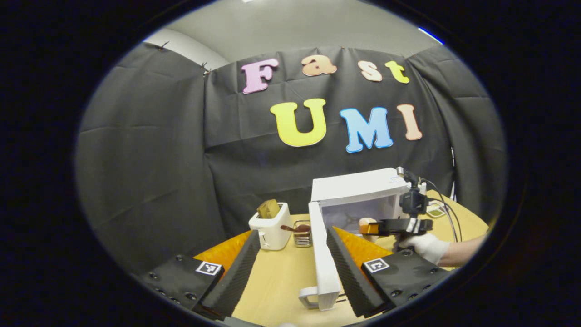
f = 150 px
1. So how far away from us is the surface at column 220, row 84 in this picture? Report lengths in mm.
910
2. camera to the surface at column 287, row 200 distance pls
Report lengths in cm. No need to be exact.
92
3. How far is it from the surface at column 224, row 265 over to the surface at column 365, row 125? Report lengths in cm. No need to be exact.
104
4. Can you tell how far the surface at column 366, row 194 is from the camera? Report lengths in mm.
439
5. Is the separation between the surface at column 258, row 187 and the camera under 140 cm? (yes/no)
yes
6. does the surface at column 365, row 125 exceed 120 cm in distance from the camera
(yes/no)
no
